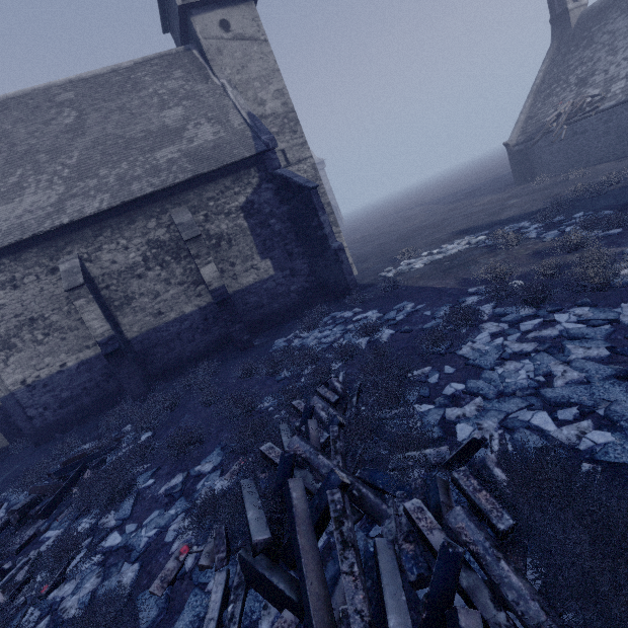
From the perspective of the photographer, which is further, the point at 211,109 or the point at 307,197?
the point at 211,109

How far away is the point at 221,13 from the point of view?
1429cm

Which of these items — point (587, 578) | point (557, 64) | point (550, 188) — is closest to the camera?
point (587, 578)

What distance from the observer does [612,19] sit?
19.6m

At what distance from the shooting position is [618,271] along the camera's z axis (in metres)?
6.56

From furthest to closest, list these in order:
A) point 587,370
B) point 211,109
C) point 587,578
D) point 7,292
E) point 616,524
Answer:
point 211,109 → point 7,292 → point 587,370 → point 616,524 → point 587,578

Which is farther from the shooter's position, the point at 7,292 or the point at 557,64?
the point at 557,64

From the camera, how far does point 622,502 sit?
9.25 feet

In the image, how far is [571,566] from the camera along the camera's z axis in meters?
2.50

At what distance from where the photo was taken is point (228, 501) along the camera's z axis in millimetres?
4925

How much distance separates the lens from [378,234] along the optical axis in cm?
3198

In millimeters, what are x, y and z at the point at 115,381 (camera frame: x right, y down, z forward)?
(-7877, 2674, 12810)

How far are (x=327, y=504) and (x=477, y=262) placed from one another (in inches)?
405

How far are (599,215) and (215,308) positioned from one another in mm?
14134

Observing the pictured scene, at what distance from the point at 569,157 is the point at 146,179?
24817 millimetres

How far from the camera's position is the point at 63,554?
543 cm

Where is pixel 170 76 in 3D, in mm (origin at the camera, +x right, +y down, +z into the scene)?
(-6458, -10706, 14450)

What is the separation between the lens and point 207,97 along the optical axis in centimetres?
1417

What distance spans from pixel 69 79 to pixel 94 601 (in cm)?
1879

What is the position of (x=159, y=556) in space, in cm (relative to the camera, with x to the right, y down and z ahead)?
(-229, 359, 480)

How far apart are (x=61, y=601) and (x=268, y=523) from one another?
3.46 metres

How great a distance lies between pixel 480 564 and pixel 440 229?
2050cm

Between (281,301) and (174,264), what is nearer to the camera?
(174,264)
